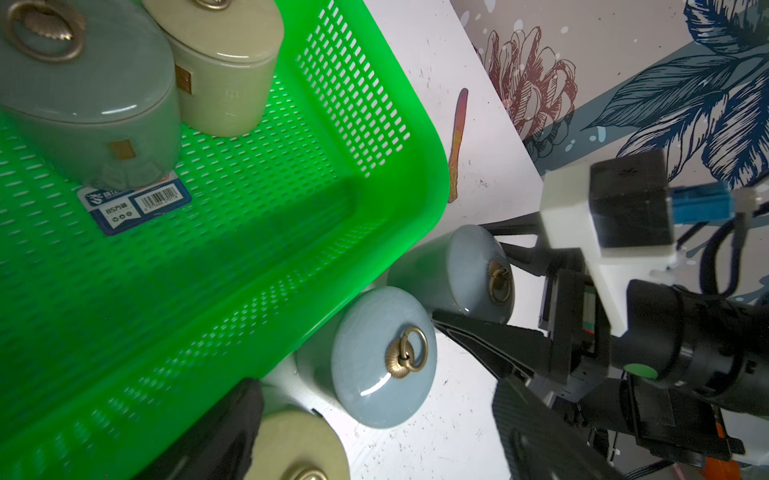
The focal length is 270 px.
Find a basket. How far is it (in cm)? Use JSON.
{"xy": [169, 309], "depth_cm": 18.6}
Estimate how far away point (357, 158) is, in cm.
27.6
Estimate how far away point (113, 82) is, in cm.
12.8
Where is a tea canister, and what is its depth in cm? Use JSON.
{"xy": [89, 99], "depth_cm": 12.3}
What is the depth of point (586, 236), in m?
0.12
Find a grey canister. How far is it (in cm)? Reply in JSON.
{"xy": [455, 272], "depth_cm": 19.7}
